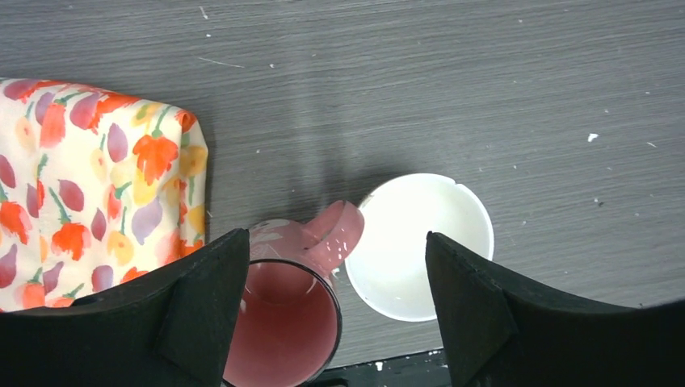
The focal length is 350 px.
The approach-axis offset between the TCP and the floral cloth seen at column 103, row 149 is 10.1 centimetres.
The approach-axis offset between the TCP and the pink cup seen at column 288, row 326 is 1.6 centimetres.
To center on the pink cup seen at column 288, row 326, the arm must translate left.
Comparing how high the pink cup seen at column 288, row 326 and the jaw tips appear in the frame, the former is lower.
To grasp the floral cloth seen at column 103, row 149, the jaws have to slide left.
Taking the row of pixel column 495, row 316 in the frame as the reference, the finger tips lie above it.
